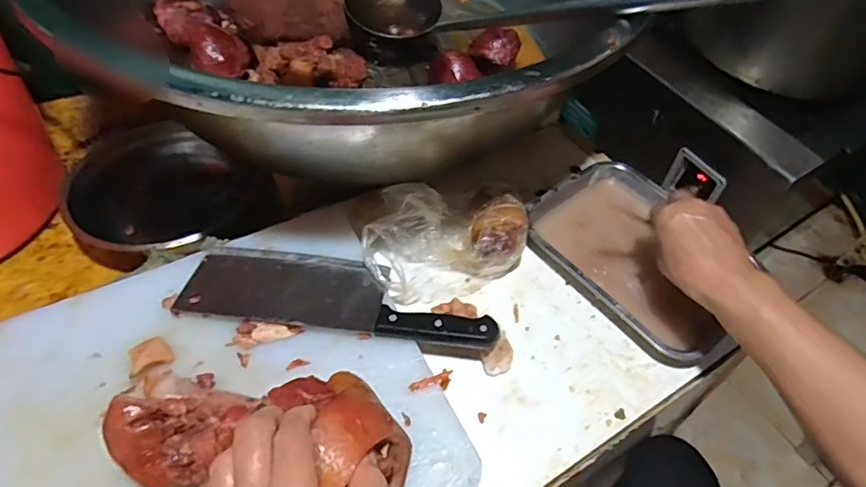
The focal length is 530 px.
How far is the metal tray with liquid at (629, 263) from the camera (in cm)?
59.1
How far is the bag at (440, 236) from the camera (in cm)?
54.4
